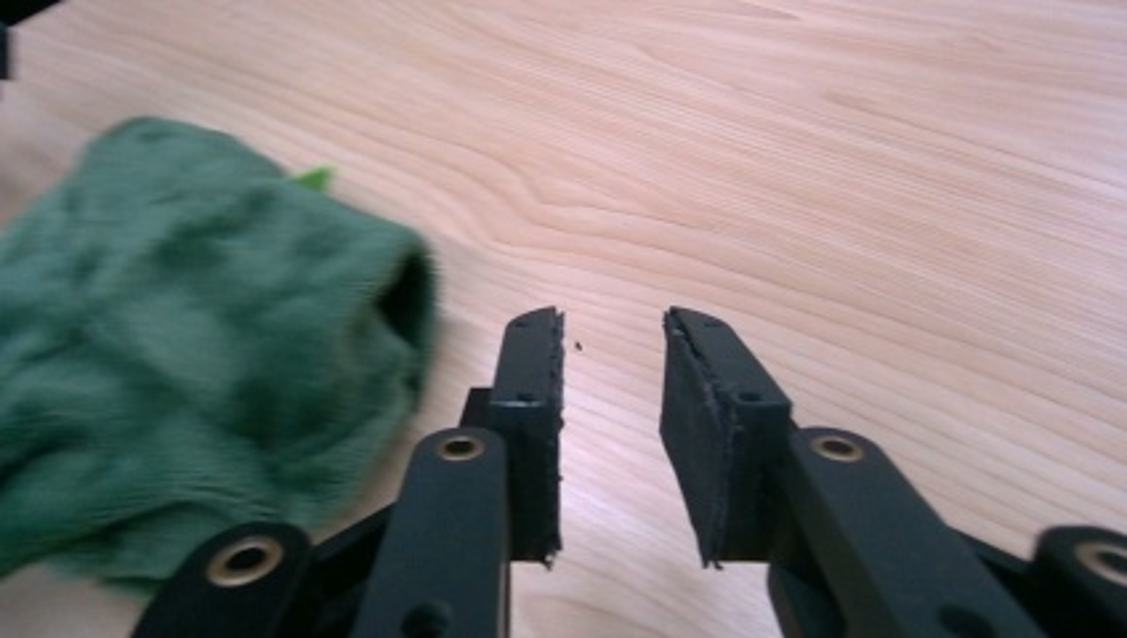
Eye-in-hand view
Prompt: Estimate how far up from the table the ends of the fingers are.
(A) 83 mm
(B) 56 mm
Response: B

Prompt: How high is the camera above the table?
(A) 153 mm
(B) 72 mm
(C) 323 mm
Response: A

